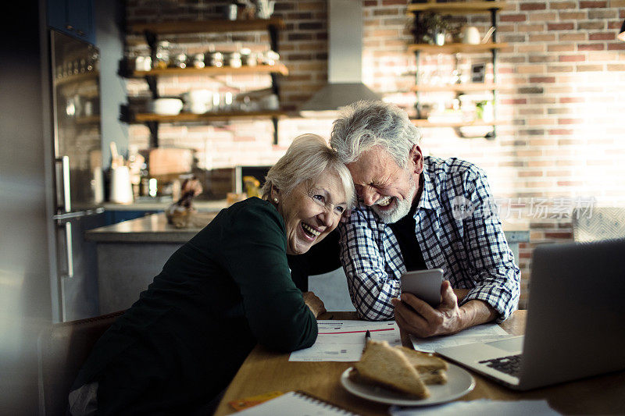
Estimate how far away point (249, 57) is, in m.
4.309
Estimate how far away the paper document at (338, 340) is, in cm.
118.8
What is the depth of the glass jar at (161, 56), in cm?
444.5
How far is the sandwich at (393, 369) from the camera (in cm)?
83.9
